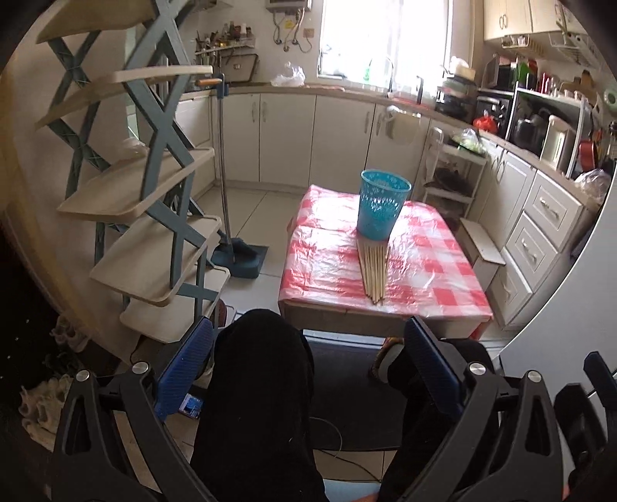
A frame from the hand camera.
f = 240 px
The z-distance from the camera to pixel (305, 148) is 5.0 feet.
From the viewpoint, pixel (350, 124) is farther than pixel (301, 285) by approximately 2.9 feet.
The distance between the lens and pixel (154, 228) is 1.6 feet.
